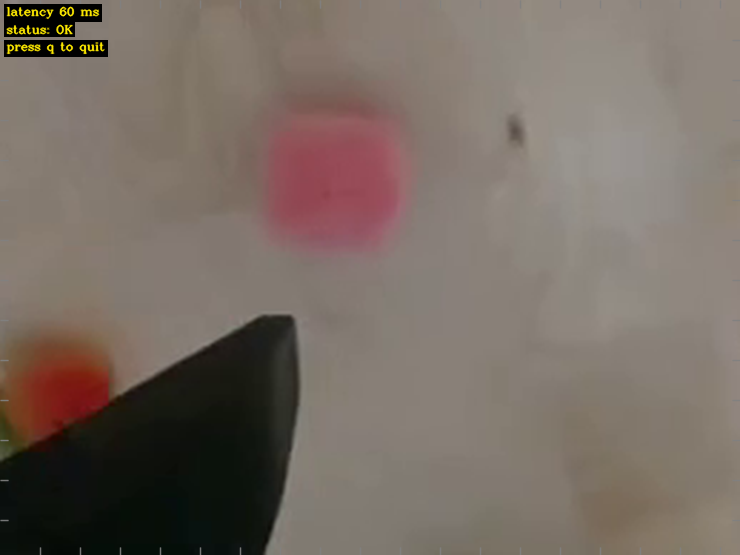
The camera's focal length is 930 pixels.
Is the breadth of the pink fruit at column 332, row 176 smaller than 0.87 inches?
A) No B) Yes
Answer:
A) No
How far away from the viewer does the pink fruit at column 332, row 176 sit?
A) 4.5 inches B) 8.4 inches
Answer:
B) 8.4 inches
